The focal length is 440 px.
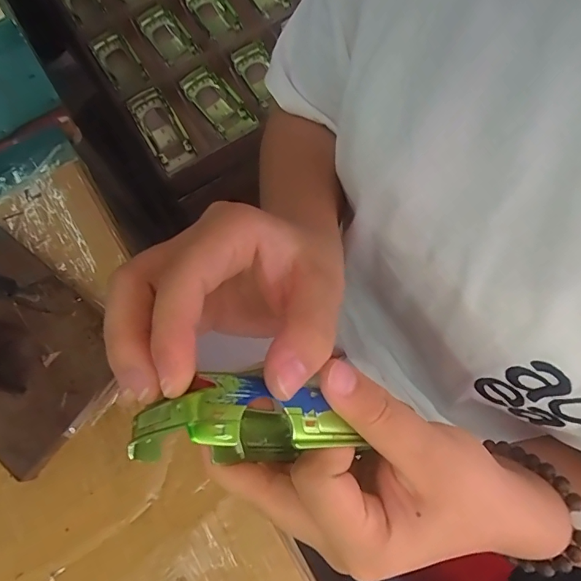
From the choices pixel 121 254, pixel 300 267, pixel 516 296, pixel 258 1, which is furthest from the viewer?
pixel 258 1

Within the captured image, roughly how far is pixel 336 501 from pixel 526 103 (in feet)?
0.58

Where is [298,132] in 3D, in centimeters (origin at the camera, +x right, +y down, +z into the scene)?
(0.6, -11.8, 33.0)

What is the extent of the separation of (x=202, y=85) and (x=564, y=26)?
56.7 centimetres

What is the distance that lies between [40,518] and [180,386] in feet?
0.64

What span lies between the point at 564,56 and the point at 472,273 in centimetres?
10.0

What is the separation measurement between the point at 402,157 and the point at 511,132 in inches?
2.16

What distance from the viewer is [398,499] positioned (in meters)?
0.17

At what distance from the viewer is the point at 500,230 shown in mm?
208

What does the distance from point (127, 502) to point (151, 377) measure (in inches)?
6.17

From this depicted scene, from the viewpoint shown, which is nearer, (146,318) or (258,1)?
(146,318)

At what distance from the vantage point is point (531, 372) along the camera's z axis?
21.3 cm

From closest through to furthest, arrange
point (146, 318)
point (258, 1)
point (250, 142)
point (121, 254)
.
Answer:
point (146, 318)
point (121, 254)
point (250, 142)
point (258, 1)

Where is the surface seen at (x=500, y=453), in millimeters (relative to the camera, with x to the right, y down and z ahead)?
(119, 93, 248)

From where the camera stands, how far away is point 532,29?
6.83 inches

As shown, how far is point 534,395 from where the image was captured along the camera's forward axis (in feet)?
0.72

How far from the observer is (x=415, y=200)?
0.23 meters

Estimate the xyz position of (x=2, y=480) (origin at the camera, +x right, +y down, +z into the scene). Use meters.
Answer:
(-0.171, 0.113, 0.266)

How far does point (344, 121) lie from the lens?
279mm

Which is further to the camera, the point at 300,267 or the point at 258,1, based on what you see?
the point at 258,1

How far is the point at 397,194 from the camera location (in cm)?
23.9

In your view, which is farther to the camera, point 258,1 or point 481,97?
point 258,1

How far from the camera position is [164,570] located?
246mm
